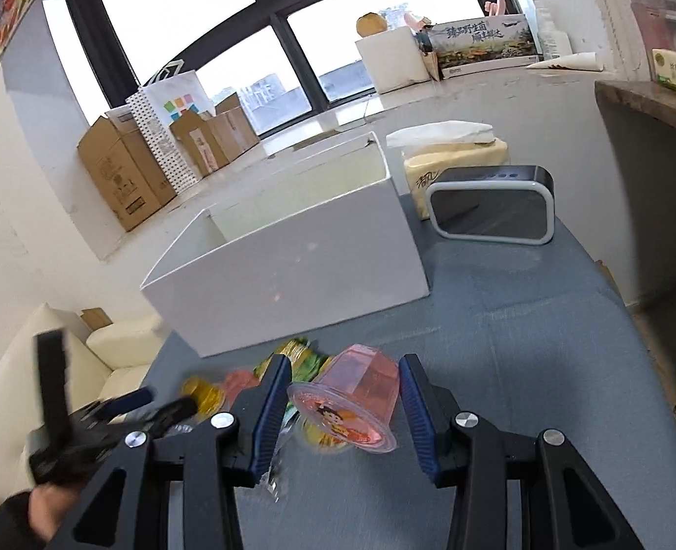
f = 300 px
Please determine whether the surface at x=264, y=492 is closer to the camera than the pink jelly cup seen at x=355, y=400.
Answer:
no
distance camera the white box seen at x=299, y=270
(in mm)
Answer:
around 255 mm
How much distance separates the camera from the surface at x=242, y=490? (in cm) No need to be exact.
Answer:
around 18 cm
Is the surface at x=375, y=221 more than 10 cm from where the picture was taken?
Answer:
yes
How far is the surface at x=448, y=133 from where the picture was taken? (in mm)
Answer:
around 302 mm
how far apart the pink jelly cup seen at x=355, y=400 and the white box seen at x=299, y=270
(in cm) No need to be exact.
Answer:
around 17 cm
